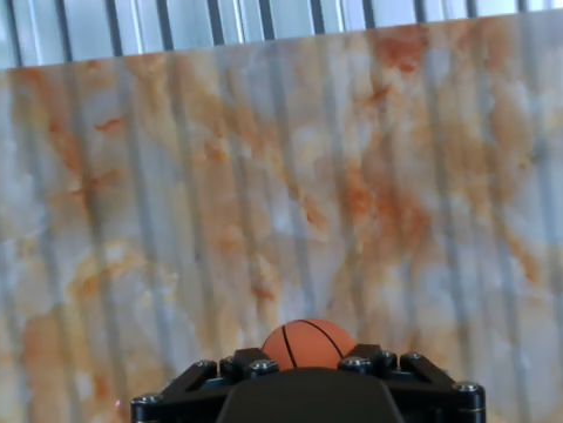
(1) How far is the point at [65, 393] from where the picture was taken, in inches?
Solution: 17.4 inches
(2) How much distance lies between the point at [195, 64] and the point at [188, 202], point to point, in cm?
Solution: 11.0 centimeters
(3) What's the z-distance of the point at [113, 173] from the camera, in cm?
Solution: 43.4 centimeters
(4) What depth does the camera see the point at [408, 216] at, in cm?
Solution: 42.1 centimeters
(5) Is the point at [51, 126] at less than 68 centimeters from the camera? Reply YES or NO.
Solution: YES
